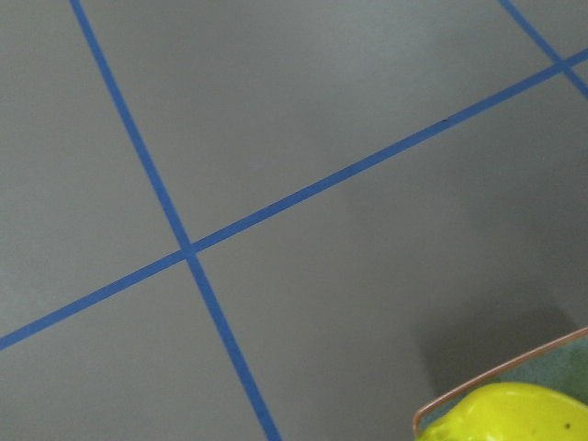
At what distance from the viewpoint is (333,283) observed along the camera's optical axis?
361mm

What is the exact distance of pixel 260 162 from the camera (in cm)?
39.9

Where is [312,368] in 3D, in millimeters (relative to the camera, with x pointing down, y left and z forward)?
(118, -15, 342)

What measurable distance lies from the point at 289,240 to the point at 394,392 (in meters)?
0.149

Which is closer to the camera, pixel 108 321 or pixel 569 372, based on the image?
pixel 569 372

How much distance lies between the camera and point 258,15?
1.484ft

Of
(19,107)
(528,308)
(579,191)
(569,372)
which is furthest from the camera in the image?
(19,107)

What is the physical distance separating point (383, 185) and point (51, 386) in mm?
328

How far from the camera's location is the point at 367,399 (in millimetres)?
333

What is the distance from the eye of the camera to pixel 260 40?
0.442 metres

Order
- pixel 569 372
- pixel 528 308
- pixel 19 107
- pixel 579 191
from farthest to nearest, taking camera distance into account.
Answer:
1. pixel 19 107
2. pixel 579 191
3. pixel 528 308
4. pixel 569 372

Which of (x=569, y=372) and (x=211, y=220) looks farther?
(x=211, y=220)

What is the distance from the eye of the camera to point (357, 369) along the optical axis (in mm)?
340

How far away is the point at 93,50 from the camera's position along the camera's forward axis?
44.9 centimetres

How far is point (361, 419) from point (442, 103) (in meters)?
0.292

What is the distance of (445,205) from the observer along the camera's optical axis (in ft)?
1.238

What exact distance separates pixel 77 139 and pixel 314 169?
23.4 cm

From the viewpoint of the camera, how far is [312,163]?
1.300 feet

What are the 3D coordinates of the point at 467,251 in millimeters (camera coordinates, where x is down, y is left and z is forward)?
(25, -148, 364)

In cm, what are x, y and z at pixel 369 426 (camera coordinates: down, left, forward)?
(15.7, -5.8, 32.7)

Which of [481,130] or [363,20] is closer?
[481,130]

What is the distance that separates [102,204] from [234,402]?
213 millimetres

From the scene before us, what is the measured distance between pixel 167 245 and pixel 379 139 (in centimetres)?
21.8
